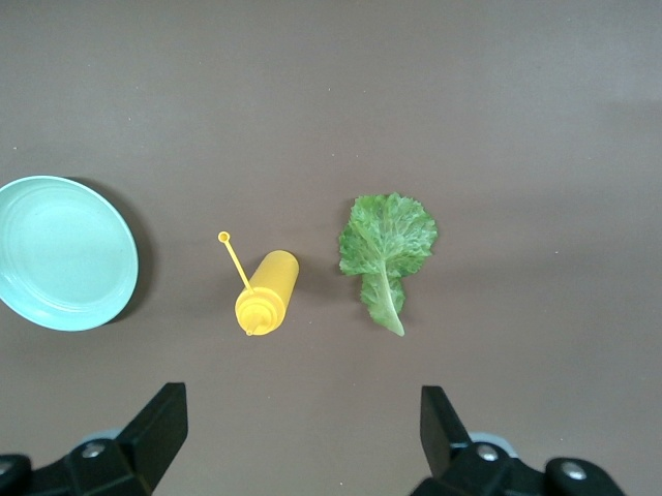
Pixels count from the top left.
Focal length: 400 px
Question: how much to move the arm left or right and up or down so it lines up with the green lettuce leaf at (389, 235)
I need it in centimeters.
Answer: right by 8.1 cm, up by 4.0 cm

Question: left or right for the yellow squeeze bottle at (261, 307)
Answer: left

Question: How much does the wrist need to advance for the fingertips to be even with the green lettuce leaf at (389, 235), in centimeters?
Answer: 32.5 cm

Question: In gripper-forward terms, how far away is the yellow squeeze bottle at (261, 307) from the tips, in centimeters?
Answer: 19.8 cm

